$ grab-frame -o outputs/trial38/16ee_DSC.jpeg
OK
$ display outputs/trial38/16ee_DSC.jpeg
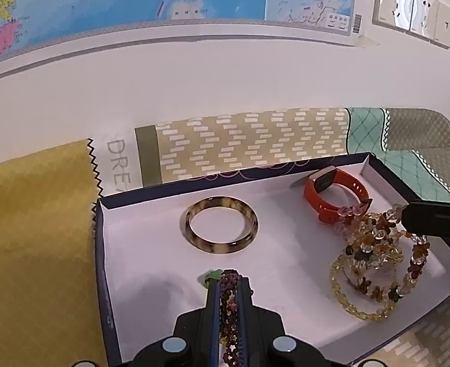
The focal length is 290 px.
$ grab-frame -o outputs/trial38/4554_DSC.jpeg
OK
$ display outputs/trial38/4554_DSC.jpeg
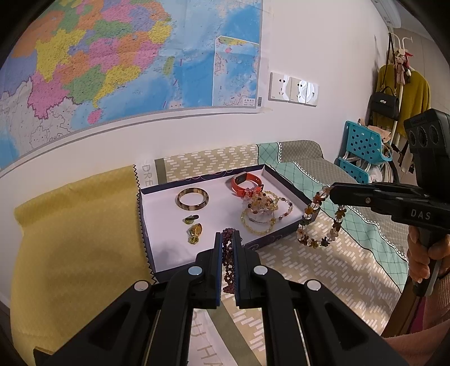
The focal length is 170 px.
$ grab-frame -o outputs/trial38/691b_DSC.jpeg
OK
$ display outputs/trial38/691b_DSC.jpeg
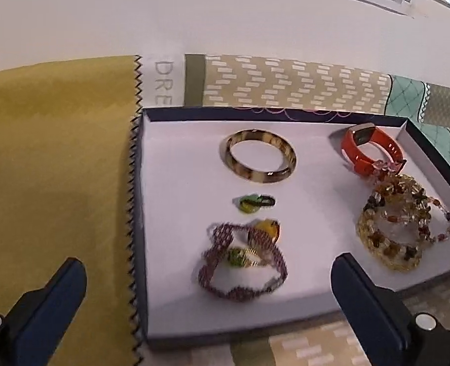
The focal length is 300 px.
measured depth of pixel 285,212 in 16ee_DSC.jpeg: 26.2 centimetres
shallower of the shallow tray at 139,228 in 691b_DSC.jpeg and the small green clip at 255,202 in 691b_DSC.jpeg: the shallow tray
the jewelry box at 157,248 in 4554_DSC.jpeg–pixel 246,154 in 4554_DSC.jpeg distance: 35.1 centimetres
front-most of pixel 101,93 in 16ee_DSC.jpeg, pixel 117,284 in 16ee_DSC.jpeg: pixel 117,284 in 16ee_DSC.jpeg
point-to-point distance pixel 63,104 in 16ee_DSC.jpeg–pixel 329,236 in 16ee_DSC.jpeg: 29.2 centimetres
